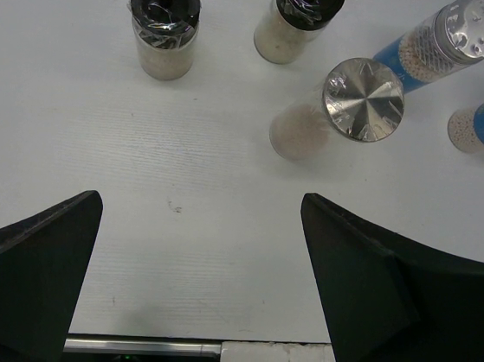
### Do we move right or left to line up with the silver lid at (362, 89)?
Right

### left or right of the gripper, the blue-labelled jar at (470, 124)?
Right

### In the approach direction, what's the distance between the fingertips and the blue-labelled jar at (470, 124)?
8.3 inches

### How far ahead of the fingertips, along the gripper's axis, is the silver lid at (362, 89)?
4.9 inches

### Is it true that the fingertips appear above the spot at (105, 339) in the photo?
Yes

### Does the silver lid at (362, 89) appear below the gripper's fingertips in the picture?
No

